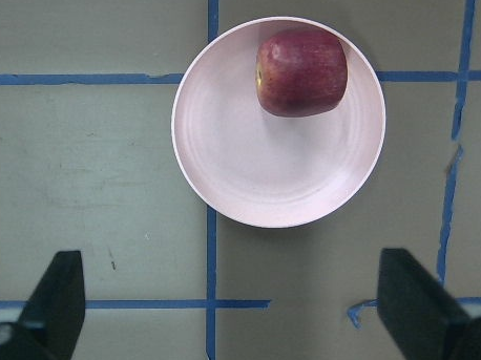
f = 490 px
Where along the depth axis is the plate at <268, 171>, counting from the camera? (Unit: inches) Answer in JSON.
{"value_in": 18.8}
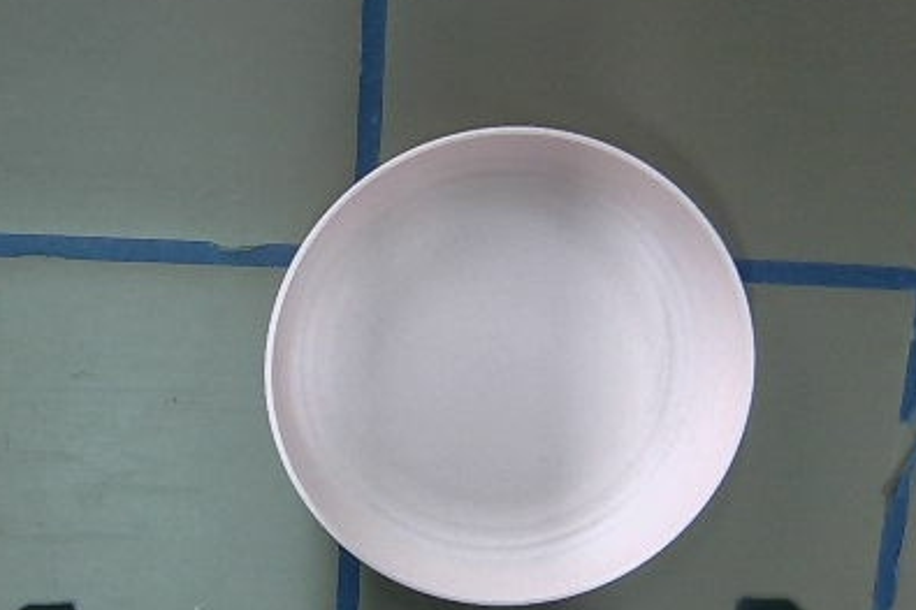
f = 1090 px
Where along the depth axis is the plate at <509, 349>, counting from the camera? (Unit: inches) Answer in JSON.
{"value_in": 17.9}
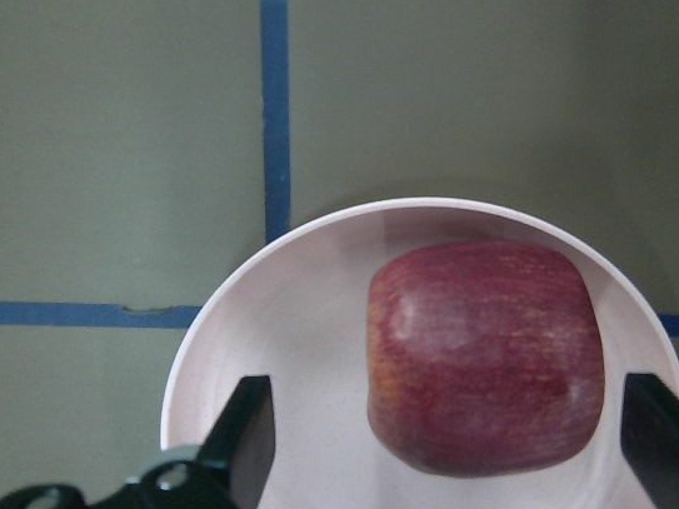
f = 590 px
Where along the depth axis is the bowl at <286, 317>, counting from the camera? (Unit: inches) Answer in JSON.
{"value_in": 8.8}
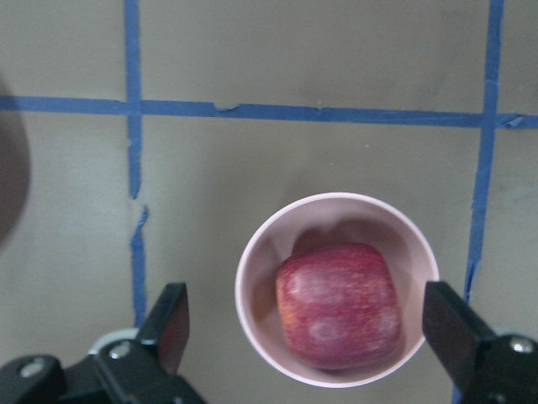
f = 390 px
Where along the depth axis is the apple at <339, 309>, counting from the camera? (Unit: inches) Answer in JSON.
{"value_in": 8.3}
